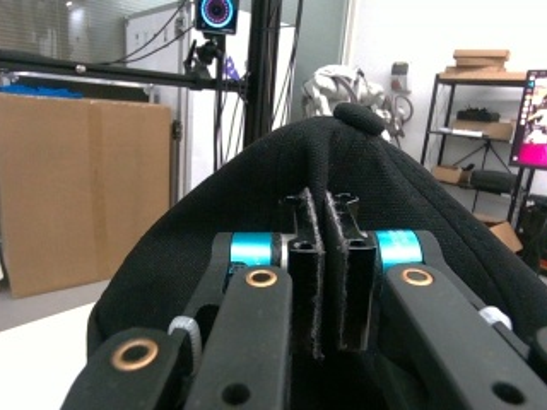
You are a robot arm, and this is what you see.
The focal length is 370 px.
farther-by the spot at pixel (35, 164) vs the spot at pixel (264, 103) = 0.30 m
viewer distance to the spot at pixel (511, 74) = 2.58 m
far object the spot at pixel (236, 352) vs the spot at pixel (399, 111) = the spot at pixel (399, 111)
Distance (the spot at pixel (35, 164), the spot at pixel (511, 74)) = 3.00 m
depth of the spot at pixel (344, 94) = 3.00 m
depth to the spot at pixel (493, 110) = 2.93 m
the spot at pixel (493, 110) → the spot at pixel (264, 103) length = 2.40 m
